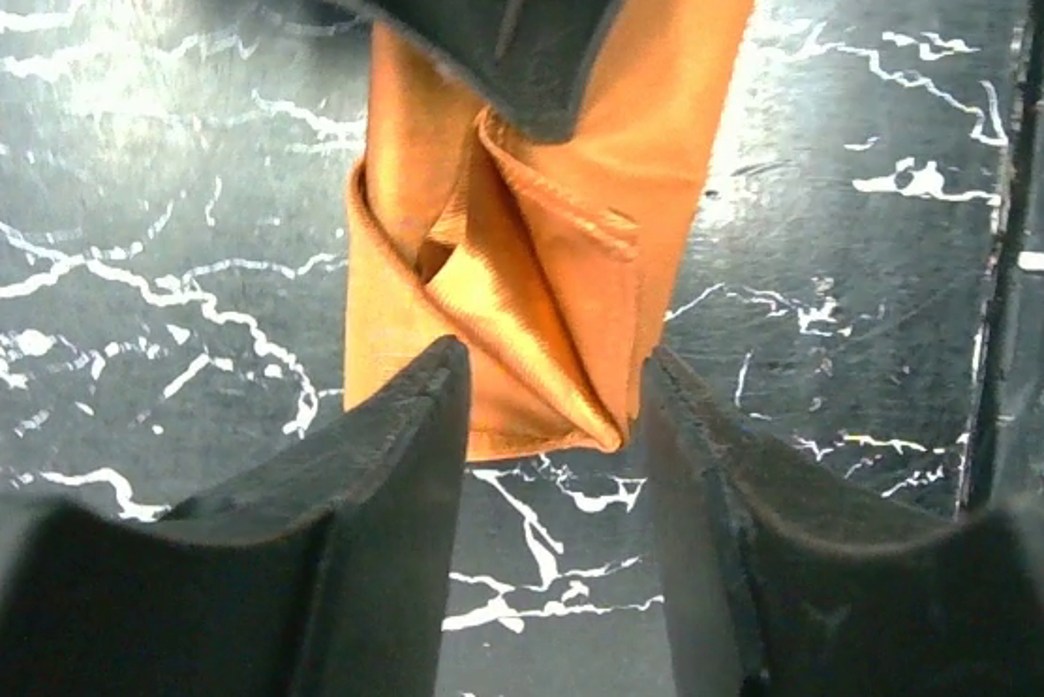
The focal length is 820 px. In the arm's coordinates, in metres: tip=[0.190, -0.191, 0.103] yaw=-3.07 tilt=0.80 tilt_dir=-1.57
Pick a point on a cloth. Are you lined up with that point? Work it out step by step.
Cloth: at (521, 237)
Spot straight below the gripper: (538, 312)
Error right in the image ~ -0.004 m
Error up in the image ~ 0.018 m
Image right, in the arm's axes = (cos(yaw), sin(yaw)) = (cos(-3.07), sin(-3.07)) = (-0.997, -0.072)
Image up, in the arm's axes = (-sin(yaw), cos(yaw)) = (0.072, -0.997)
Move = error right * image right + error up * image up = -0.004 * (-0.997, -0.072) + 0.018 * (0.072, -0.997) = (0.005, -0.018) m
Target = tip + move = (0.190, -0.191) + (0.005, -0.018) = (0.195, -0.209) m
Length of the move = sqrt(0.005**2 + (-0.018)**2) = 0.019 m
Lined up (within 0.02 m)? 0.019 < 0.02, so yes
